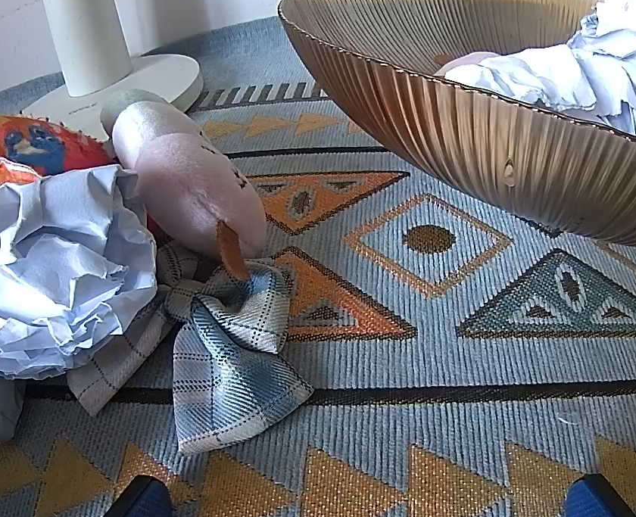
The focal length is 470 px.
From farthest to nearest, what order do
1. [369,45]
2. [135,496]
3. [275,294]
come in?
[369,45] → [275,294] → [135,496]

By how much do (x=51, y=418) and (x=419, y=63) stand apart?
0.242 m

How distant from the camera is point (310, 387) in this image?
0.420 ft

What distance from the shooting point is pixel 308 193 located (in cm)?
19.3

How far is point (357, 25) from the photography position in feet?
0.751

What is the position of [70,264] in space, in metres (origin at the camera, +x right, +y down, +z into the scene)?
(-0.062, -0.001, 0.106)

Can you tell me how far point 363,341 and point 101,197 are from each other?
85mm

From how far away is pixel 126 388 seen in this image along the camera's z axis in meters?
0.133

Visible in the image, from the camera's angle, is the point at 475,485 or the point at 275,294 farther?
the point at 275,294

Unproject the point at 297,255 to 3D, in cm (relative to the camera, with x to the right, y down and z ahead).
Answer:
(-0.7, -0.1, 16.7)

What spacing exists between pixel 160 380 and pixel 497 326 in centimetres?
10.6

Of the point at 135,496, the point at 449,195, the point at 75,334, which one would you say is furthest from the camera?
the point at 449,195

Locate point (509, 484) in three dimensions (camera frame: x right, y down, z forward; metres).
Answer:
(0.049, 0.056, 0.101)

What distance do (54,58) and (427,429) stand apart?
1.360 feet

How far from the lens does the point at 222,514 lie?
10.3 cm

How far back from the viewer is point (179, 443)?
0.373ft

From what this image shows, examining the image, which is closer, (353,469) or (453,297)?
(353,469)

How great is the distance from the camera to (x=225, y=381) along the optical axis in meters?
0.123

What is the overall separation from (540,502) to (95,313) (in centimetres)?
12.5

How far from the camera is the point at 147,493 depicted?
9.3cm

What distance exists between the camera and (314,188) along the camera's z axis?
0.639 ft

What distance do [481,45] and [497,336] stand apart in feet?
0.648
